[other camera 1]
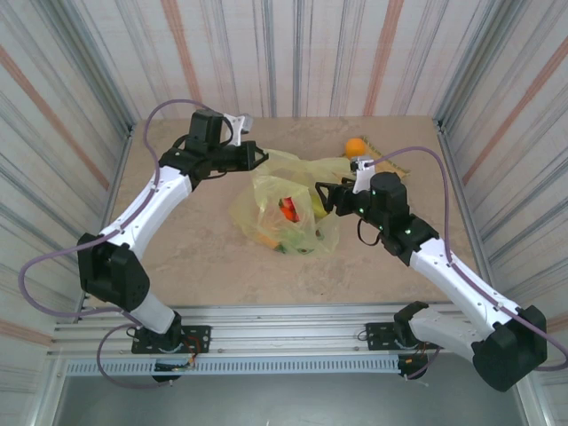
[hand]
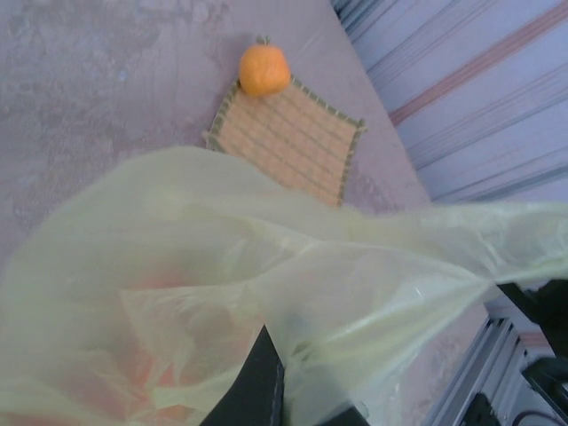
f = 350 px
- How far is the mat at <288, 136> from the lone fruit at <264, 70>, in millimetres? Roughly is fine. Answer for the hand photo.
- ~100 mm
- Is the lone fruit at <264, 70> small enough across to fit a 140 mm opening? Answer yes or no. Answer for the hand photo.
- Yes
